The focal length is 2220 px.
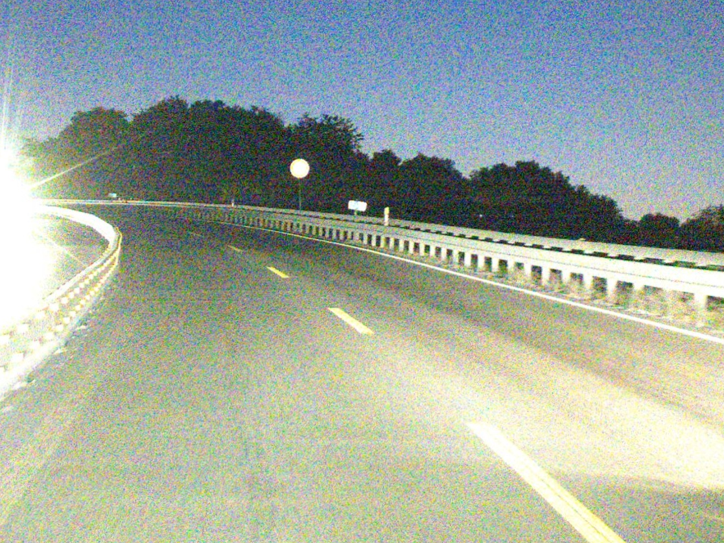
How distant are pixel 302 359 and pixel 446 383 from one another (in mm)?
2767

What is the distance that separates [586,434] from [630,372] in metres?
5.50

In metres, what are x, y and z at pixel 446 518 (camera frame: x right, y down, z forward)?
(0.41, 1.17, 10.66)

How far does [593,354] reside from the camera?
2184 centimetres

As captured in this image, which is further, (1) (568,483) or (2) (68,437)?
(2) (68,437)

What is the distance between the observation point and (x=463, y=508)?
10.9 m

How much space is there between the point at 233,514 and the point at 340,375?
335 inches

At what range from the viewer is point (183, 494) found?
1131cm

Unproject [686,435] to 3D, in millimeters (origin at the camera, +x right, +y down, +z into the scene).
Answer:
(2112, 1063, 14561)

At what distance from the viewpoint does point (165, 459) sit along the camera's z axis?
41.8 ft

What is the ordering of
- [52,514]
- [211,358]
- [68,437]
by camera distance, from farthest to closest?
[211,358], [68,437], [52,514]

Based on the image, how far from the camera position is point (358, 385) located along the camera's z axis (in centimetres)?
1799

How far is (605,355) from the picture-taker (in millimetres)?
21936

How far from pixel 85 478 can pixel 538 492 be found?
2.43m

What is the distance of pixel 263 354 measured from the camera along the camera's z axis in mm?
21235

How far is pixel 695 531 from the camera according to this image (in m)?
10.3

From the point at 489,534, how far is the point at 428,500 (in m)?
1.15

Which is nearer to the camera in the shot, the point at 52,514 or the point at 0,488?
the point at 52,514

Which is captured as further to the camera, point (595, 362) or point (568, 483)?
point (595, 362)

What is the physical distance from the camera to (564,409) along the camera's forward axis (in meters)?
16.2

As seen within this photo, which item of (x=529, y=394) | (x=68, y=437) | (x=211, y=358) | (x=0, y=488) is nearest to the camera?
(x=0, y=488)

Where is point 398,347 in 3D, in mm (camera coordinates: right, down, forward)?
(366, 771, 22641)

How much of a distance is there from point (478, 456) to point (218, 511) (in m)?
2.95
